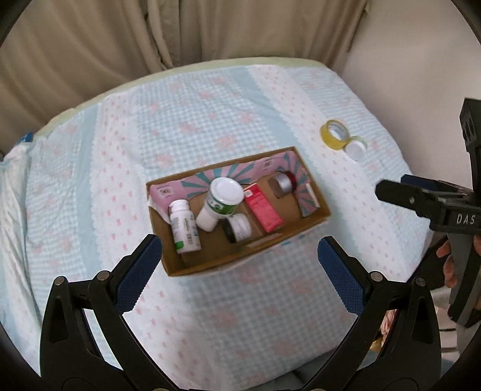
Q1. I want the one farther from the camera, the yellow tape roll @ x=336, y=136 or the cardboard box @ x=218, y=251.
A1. The yellow tape roll

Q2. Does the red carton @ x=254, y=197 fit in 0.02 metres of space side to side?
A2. No

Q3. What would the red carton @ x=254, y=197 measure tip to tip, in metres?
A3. 0.102 metres

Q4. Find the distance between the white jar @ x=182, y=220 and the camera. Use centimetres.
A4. 32.9 centimetres

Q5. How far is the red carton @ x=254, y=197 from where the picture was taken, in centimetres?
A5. 37.3 centimetres

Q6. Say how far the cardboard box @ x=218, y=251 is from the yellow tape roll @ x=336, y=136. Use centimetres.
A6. 49.2 centimetres

